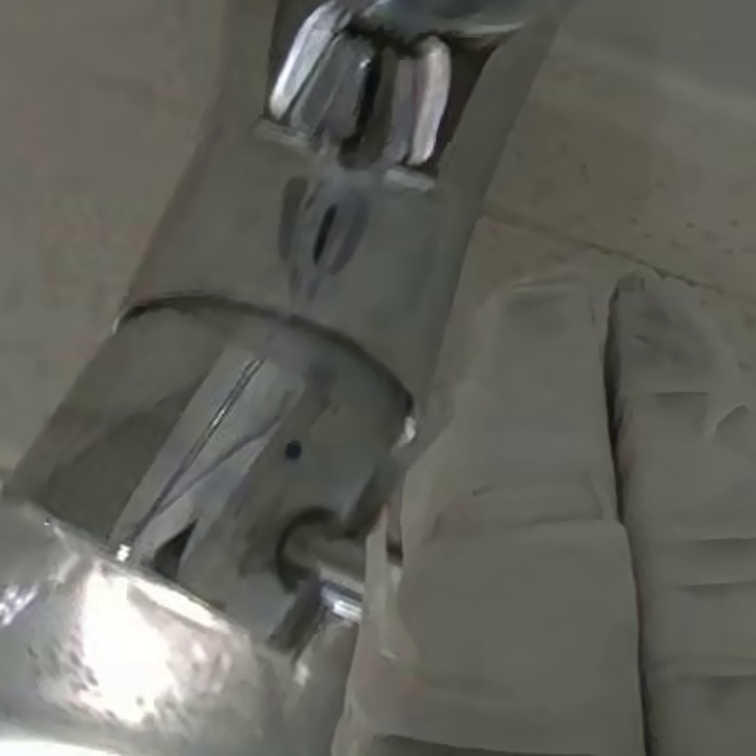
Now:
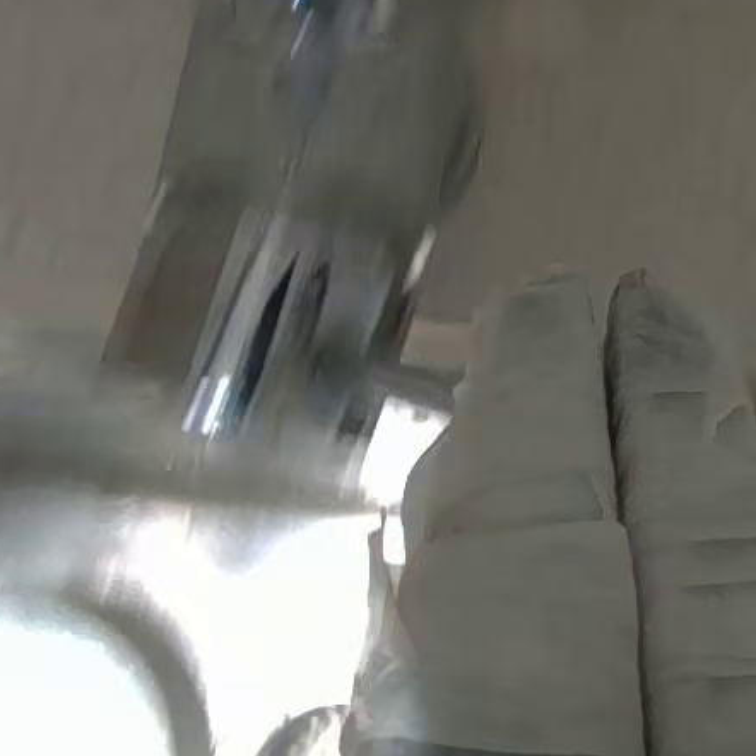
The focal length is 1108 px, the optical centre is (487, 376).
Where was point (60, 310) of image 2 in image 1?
out of view
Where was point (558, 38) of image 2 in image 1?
[518, 265]
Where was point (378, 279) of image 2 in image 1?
[373, 437]
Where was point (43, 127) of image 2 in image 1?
out of view
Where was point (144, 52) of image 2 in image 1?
[84, 176]
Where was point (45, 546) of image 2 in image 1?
out of view
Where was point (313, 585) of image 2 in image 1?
out of view
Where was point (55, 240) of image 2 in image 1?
out of view
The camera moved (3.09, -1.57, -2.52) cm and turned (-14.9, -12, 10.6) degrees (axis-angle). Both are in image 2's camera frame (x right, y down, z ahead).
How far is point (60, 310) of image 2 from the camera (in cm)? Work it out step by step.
In image 1: out of view, so can't triangulate
Estimated depth ~ 24.7 cm
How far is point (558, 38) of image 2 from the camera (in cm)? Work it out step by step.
In image 1: (518, 265)
Lens distortion: small
Without the rotation = (518, 265) rotated by (14.9, 12, -10.6) degrees = (713, -75)
Shift in x = 713 - 558 = 155 px
Pixels from centre = 713 - 487 = 226 px
Depth = (focal length * move right - pixels from centre * move ahead) / shift = (1108 * 3.09 - 226 * (-2.52)) / 155 = (3423.72 - (-569.52)) / 155 = 3993.24 / 155 = 25.8 cm
